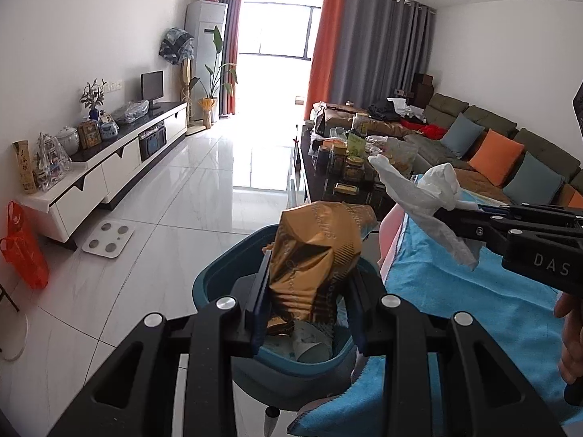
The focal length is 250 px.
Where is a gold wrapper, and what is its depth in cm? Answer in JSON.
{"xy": [319, 237], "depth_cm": 8.9}
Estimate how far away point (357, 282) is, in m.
0.09
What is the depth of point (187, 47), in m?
2.24
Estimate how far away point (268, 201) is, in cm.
166.2
